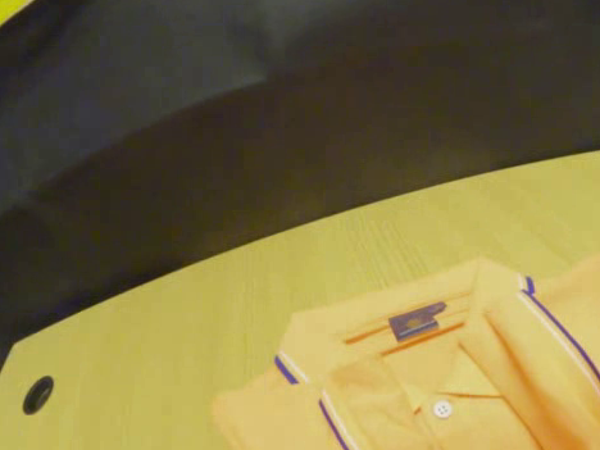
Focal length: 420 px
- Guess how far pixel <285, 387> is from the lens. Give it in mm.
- 233 millimeters
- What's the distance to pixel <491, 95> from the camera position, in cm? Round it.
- 42 centimeters
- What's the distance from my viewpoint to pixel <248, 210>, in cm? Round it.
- 48 centimeters
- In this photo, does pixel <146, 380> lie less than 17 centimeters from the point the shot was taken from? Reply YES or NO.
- NO
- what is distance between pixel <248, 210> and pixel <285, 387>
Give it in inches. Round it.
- 11 inches
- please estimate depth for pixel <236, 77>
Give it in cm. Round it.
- 42 centimeters
